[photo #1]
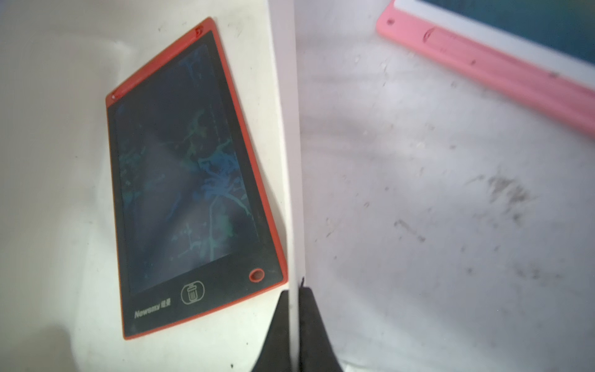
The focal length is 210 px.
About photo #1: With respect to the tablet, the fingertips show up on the right side of the frame.
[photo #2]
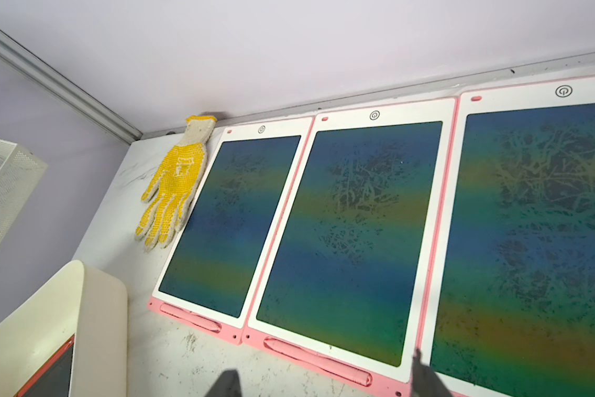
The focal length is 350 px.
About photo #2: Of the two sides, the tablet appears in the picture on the left.
